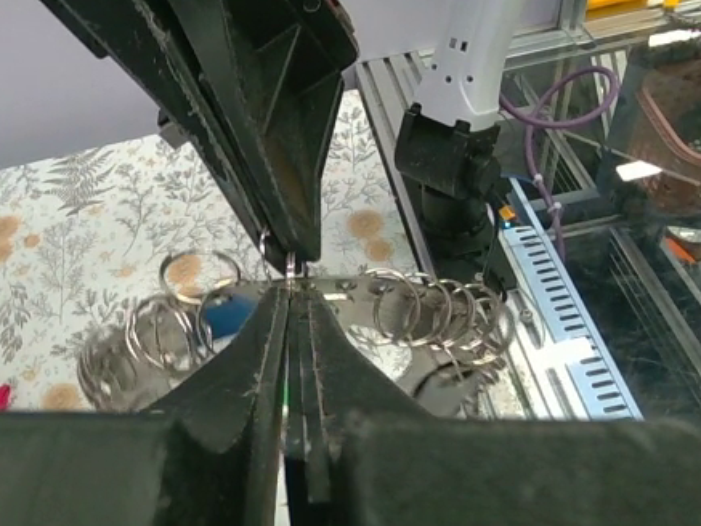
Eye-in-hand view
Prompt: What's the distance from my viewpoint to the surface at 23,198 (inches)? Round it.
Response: I'd say 30 inches.

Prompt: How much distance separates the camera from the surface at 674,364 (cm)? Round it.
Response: Its depth is about 55 centimeters.

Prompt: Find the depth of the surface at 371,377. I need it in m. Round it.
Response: 0.09 meters or so.

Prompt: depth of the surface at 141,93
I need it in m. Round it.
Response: Close to 0.83 meters.

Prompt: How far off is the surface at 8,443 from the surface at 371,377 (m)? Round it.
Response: They're about 0.06 meters apart.

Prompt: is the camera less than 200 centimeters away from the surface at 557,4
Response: Yes

